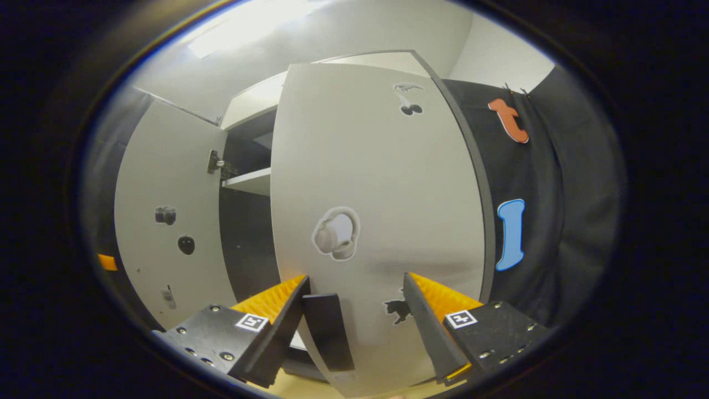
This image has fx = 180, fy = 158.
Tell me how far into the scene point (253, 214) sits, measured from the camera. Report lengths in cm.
43.4 cm
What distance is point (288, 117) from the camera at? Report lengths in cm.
17.9 cm
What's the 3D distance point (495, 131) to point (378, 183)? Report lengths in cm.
69.2 cm
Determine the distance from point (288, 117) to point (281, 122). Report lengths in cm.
1.1 cm
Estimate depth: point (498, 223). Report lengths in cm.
47.9 cm
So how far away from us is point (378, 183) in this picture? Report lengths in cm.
17.5 cm
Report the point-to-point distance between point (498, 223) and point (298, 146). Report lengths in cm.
66.5 cm
